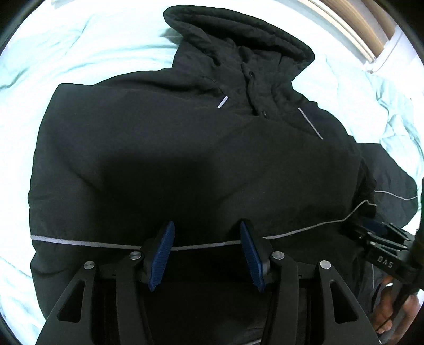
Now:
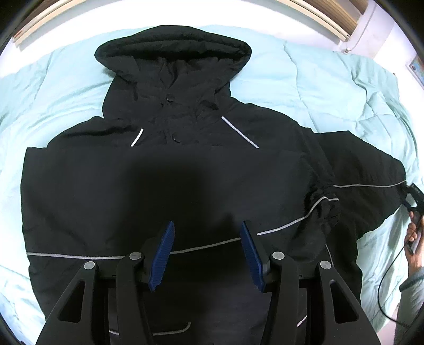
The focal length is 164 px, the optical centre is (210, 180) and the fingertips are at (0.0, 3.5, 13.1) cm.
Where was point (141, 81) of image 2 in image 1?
[221, 50]
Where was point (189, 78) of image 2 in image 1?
[259, 65]
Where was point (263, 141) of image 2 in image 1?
[329, 138]
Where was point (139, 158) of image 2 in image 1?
[243, 124]
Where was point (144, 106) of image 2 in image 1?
[228, 74]
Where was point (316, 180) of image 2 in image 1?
[364, 182]
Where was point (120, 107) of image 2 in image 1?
[200, 69]
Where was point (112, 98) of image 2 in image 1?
[186, 57]
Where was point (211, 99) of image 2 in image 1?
[288, 88]
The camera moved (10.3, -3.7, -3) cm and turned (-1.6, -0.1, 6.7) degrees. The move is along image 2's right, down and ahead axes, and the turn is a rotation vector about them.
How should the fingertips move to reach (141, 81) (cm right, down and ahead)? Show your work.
In image 1: (221, 50)
Lens distortion: too large to triangulate
Depth by eye ≈ 21.3 cm
Right of the camera ≈ -11.1 cm
Down from the camera ≈ -16.2 cm
From the fingertips = (right, down, depth) − fingertips = (-11.1, -16.2, 21.3) − (0.0, 3.5, 13.1) = (-11.1, -19.7, 8.2) cm
Between the fingers? no
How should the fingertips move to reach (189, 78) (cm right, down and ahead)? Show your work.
In image 1: (259, 65)
Lens distortion: too large to triangulate
Depth by eye ≈ 24.9 cm
Right of the camera ≈ -3.6 cm
Down from the camera ≈ -18.1 cm
From the fingertips = (right, down, depth) − fingertips = (-3.6, -18.1, 24.9) − (0.0, 3.5, 13.1) = (-3.6, -21.6, 11.8) cm
Between the fingers? no
